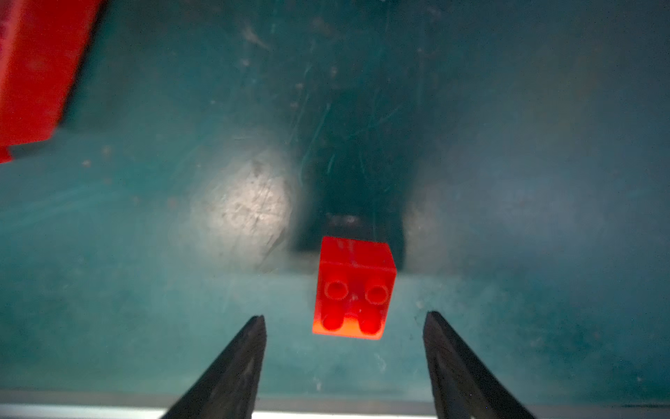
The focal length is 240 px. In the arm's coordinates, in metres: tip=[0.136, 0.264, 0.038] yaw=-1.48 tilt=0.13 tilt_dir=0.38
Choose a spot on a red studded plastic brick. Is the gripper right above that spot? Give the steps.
Red studded plastic brick: pixel (357, 266)
Going straight down, the gripper lands at: (333, 316)
Error right in the picture ~ 0.009 m
Error up in the picture ~ 0.021 m
Picture right, in the arm's axes = (cos(yaw), sin(yaw)) = (cos(-1.48), sin(-1.48)) = (0.091, -0.996)
Picture up, in the arm's axes = (-sin(yaw), cos(yaw)) = (0.996, 0.091)
Move = error right * picture right + error up * picture up = 0.009 * (0.091, -0.996) + 0.021 * (0.996, 0.091) = (0.022, -0.007) m
Target = tip + move = (0.136, 0.264) + (0.022, -0.007) = (0.158, 0.257) m
Length of the move = sqrt(0.022**2 + (-0.007)**2) = 0.023 m
Lined up (within 0.02 m)? 0.023 >= 0.02, so no
